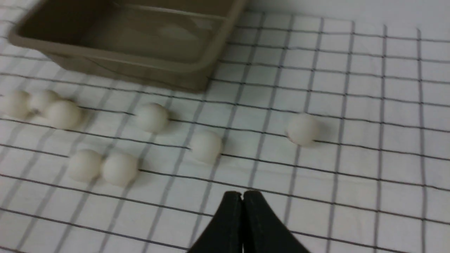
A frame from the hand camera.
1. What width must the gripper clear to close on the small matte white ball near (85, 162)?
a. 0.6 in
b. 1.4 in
b
